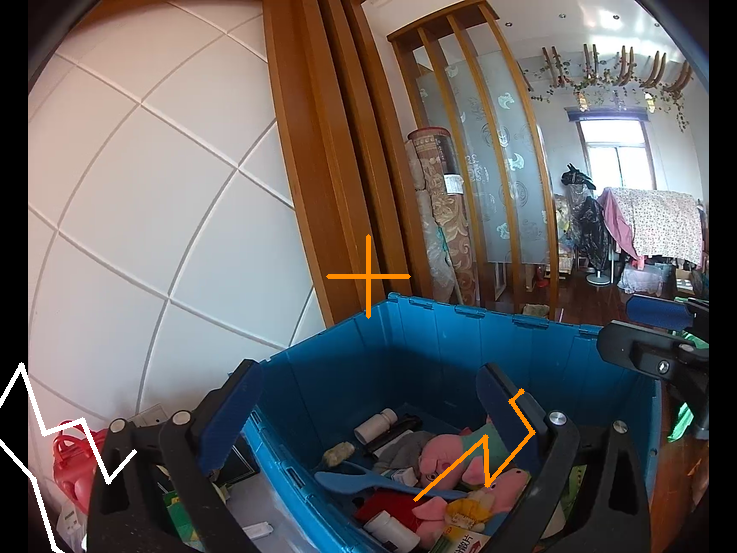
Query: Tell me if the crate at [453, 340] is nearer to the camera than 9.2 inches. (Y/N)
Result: N
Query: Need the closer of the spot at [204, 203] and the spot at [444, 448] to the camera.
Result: the spot at [444, 448]
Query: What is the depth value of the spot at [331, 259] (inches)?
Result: 30.3 inches
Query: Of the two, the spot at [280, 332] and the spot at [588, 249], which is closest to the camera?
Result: the spot at [280, 332]
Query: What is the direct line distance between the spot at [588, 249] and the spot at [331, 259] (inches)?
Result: 134.0 inches
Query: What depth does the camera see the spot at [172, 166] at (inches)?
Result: 19.8 inches
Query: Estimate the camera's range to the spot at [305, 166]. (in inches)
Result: 26.8 inches
